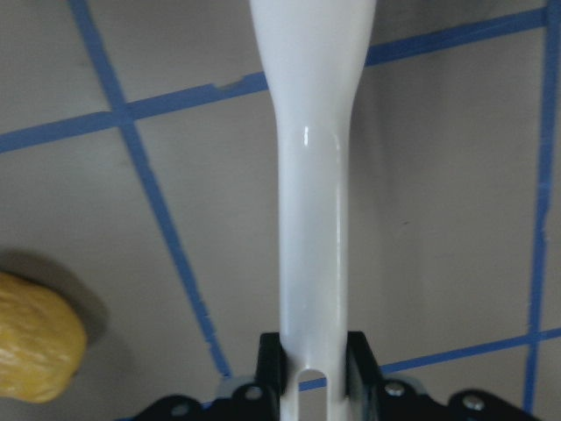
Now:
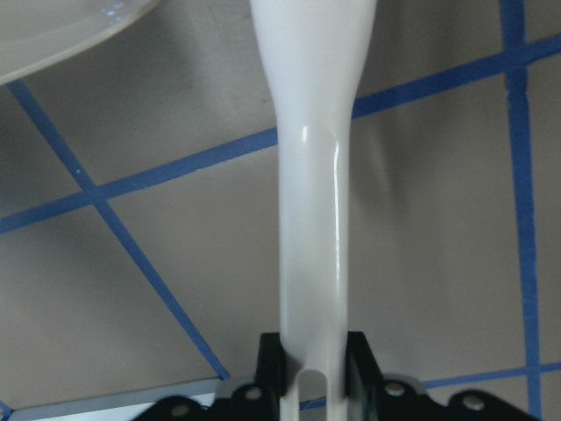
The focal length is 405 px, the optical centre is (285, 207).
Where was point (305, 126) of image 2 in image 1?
moved
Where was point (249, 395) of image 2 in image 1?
on the gripper
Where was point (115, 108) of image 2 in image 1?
out of view
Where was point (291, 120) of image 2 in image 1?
moved
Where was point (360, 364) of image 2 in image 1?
on the gripper
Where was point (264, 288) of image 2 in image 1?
out of view
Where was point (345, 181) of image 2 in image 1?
moved
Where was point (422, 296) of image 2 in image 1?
out of view
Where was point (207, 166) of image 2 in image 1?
out of view
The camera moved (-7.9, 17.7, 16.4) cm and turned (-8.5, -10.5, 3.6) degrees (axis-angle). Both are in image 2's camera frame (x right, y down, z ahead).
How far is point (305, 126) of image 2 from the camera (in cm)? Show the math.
In image 1: it moved, so can't triangulate
Depth: about 12.9 cm
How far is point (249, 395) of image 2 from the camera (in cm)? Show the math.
In image 1: it moves with the camera, so can't triangulate
Depth: about 11.1 cm
